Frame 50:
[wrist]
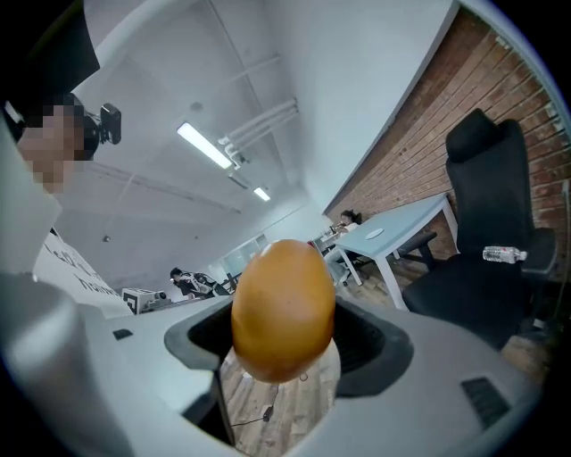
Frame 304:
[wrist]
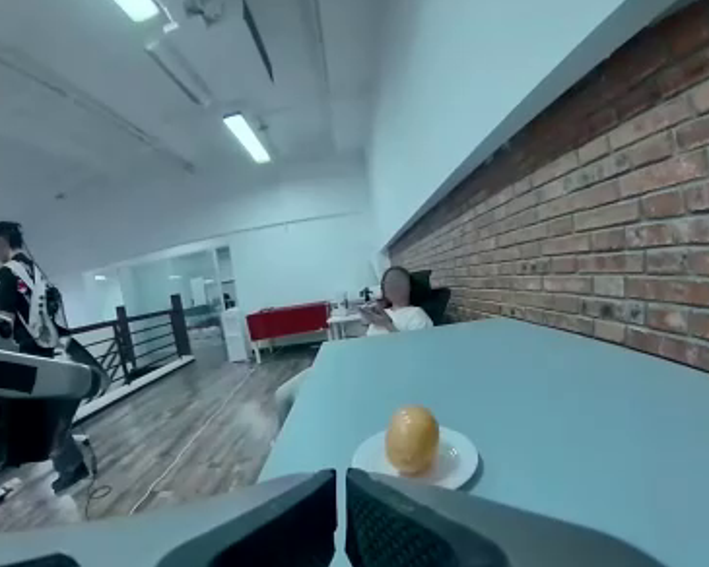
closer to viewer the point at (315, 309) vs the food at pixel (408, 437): food at pixel (408, 437)
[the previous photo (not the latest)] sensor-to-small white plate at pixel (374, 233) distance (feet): 3
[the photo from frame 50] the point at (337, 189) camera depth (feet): 8
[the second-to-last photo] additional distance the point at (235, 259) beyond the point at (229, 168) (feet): 12
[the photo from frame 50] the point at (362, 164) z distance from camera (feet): 5
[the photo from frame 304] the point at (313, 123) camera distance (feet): 12
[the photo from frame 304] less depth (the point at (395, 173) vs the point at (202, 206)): point at (395, 173)
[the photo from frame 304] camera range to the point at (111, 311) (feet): 15
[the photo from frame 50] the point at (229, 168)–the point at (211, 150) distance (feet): 2
